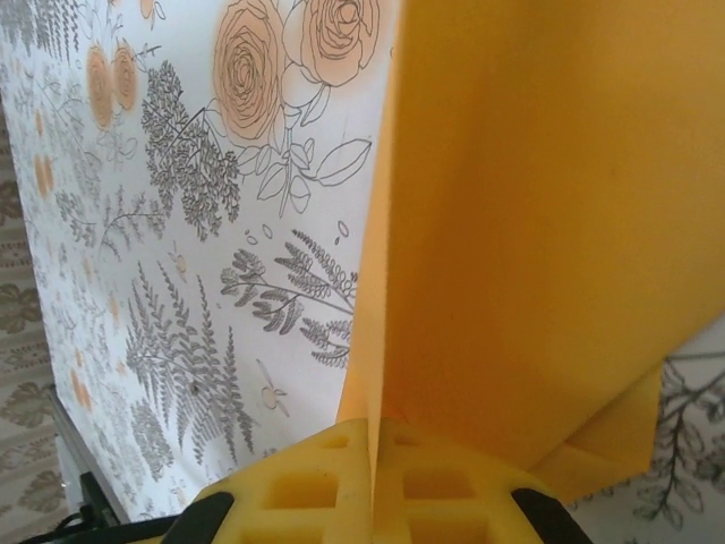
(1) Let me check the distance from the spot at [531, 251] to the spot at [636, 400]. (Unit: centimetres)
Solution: 3
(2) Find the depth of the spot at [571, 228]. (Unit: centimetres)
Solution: 7
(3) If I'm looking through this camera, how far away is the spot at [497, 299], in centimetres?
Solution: 8
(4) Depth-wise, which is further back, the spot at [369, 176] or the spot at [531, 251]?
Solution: spot at [369, 176]
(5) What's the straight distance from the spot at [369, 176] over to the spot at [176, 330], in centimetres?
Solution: 15
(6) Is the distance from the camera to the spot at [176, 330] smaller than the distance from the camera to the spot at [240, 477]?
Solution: no
